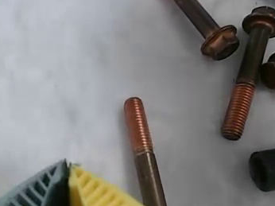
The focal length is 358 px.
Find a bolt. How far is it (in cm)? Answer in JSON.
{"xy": [144, 157], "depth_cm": 17.5}
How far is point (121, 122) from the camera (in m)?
0.191
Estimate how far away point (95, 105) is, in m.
0.197
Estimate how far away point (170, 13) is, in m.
0.216
